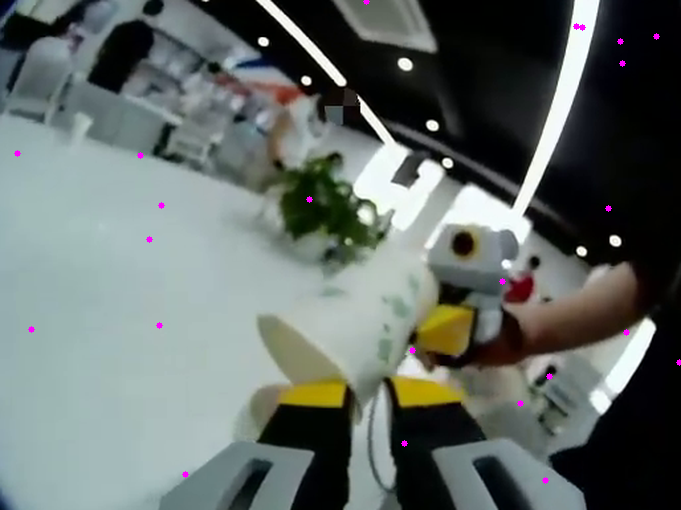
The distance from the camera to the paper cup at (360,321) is 0.12 meters.
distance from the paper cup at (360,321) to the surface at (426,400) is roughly 0.04 meters
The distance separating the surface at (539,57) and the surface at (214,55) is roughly 4.65 meters.
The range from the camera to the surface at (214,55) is 3.53 meters.
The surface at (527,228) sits 4.42 meters from the camera.
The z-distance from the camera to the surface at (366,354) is 0.11 meters.
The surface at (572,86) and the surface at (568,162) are 1.76 meters apart.
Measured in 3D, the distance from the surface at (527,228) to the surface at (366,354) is 5.54 meters.
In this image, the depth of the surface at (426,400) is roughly 0.09 meters.
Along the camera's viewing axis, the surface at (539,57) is 1.46 meters out.
